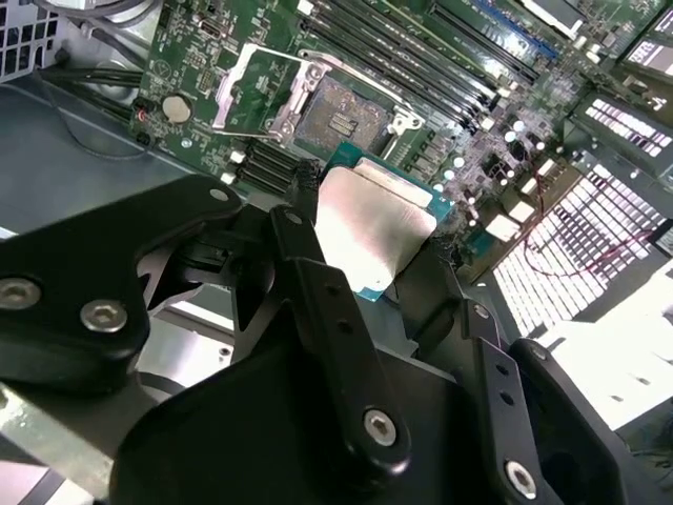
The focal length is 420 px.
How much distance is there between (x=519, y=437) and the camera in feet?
0.243

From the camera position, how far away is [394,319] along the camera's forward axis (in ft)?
1.087

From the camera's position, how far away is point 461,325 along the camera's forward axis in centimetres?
11.2

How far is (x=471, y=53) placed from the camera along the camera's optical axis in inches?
11.06

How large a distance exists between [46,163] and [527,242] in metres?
0.339

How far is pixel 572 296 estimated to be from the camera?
25.5cm

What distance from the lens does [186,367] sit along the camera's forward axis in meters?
0.397

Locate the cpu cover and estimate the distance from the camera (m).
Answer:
[259, 88], 0.302 m

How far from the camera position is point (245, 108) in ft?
1.019

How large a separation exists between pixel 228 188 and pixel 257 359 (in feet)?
0.172

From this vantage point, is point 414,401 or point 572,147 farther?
point 572,147

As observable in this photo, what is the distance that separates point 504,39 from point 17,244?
0.300 m

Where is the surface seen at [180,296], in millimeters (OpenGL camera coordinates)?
(-38, -11, -102)

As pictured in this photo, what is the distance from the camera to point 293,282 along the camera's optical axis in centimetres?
8.6

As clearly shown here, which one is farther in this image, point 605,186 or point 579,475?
point 605,186

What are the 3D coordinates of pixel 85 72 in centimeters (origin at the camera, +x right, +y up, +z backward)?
(-18.3, 13.1, -30.3)

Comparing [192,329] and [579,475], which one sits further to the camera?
[192,329]
